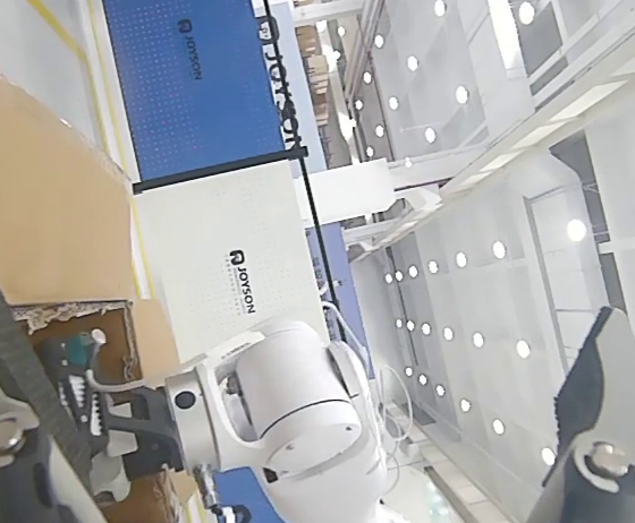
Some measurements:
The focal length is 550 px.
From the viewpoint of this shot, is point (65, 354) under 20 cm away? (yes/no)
No
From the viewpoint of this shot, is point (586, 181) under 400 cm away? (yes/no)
No
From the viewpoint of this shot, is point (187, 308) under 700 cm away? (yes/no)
Yes
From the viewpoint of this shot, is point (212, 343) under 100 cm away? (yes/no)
No
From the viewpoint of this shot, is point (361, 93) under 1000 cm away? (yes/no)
Yes
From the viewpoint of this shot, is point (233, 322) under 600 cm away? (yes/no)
Yes
